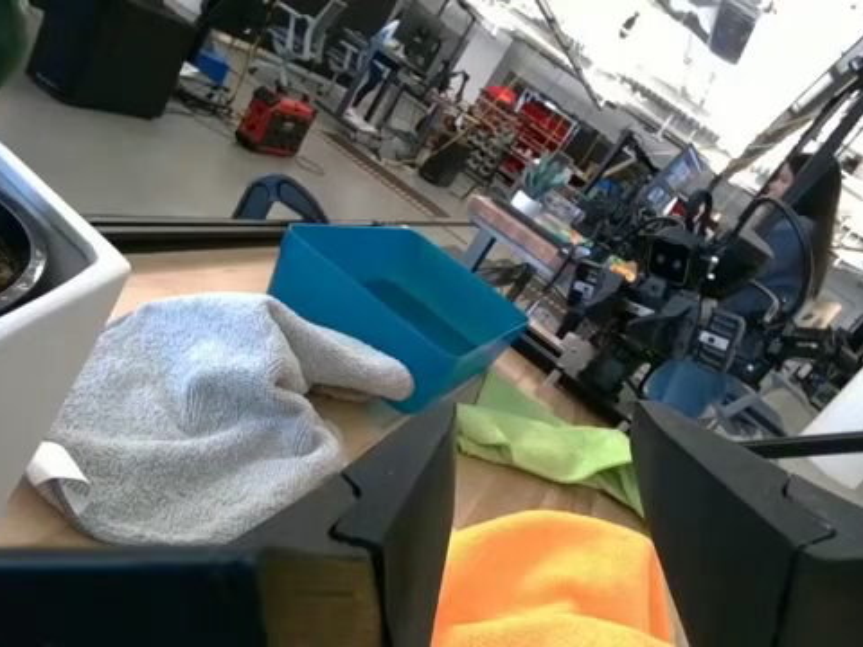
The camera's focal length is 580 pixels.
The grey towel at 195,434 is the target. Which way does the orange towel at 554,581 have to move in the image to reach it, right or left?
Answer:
left
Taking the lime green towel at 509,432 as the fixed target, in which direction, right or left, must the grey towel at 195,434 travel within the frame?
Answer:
right
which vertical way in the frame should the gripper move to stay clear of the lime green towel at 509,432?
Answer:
up
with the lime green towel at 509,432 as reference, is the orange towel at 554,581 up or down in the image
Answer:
down
